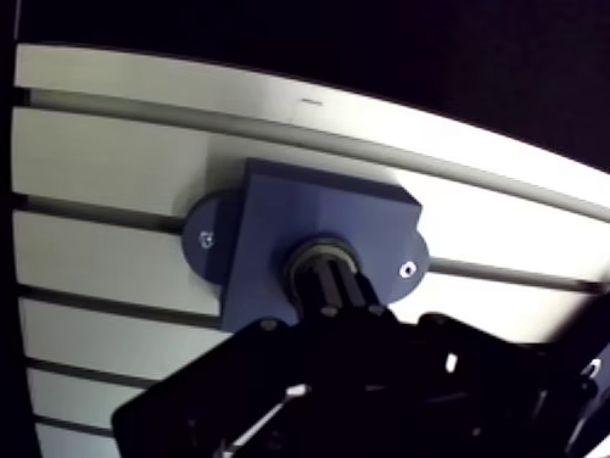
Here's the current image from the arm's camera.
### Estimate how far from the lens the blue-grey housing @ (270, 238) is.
19.0 centimeters

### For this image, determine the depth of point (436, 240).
23.4 centimeters

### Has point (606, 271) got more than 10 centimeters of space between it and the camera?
yep

